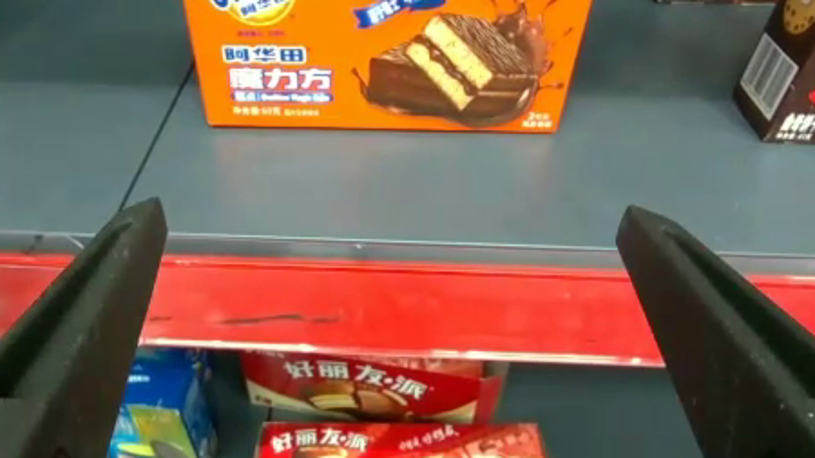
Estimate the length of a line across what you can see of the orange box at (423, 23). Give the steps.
Actual size ≈ 18.4 cm
Endpoints: (187, 23), (585, 23)
Size in pixels = 585 - 187 = 398 px
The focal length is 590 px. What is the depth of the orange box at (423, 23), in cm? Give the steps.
Distance = focal length × actual size / size in pixels = 590 × 18.4 / 398 = 27.3 cm
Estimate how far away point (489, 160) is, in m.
0.28
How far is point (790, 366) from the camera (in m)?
0.08
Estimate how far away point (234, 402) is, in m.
0.60
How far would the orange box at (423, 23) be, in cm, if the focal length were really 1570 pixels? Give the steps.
Distance = focal length × actual size / size in pixels = 1570 × 18.4 / 398 = 72.6 cm
